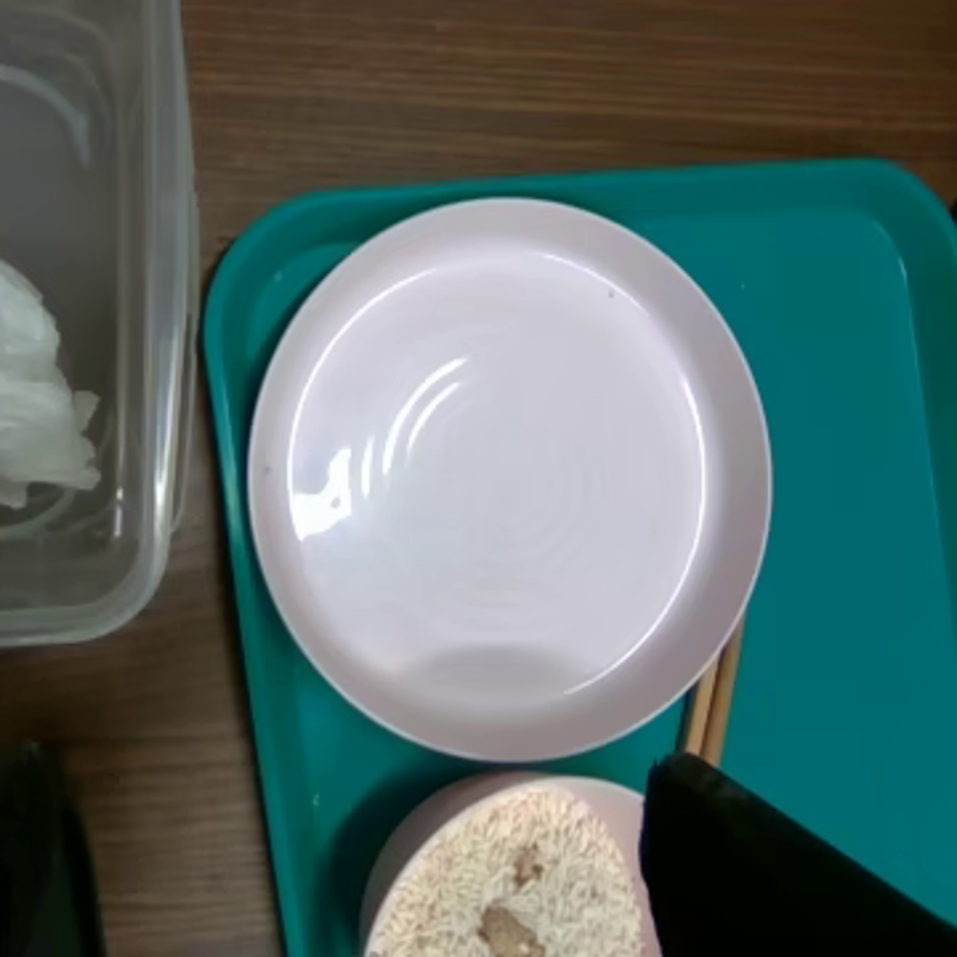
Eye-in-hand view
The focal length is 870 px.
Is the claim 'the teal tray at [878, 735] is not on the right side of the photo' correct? no
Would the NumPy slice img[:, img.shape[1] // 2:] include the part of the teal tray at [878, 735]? yes
